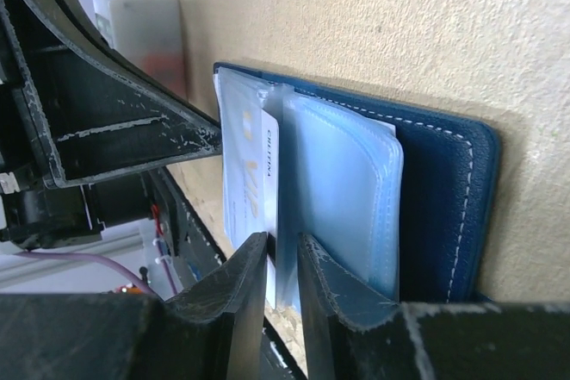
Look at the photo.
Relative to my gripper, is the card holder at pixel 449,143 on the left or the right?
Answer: Right, no doubt.
